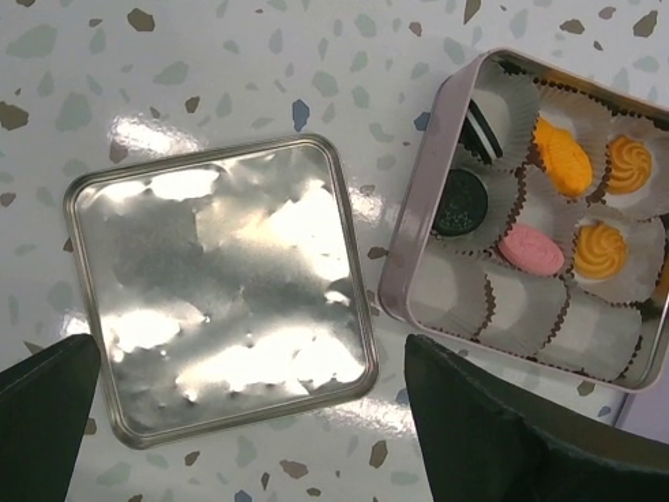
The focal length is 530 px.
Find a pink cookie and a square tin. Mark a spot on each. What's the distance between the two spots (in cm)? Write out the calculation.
Pink cookie: pixel (532, 248), depth ≈ 35.2 cm
Square tin: pixel (413, 239), depth ≈ 34.0 cm
Gap in the image plane ≈ 8.3 cm
Depth gap = 35.2 − 34.0 = 1.2 cm
Total distance = √(gap in the image plane² + depth gap²) = √(8.3² + 1.2²) = 8.4 cm
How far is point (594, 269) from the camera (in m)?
0.377
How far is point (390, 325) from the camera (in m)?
0.378
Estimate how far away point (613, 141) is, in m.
0.374
